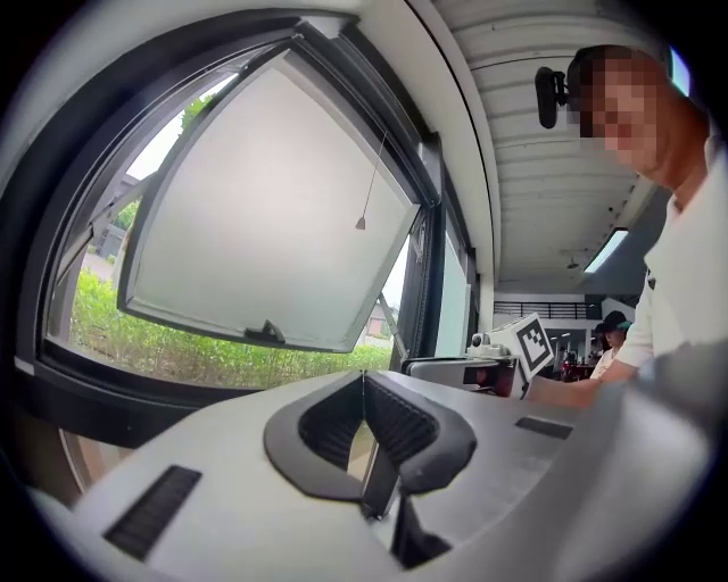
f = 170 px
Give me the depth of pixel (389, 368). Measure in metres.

0.641 m

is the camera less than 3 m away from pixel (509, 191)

yes

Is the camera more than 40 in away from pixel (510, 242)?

yes

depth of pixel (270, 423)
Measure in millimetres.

47 mm

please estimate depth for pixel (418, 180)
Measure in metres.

0.608 m

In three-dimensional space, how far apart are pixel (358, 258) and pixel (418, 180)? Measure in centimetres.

40.4 cm

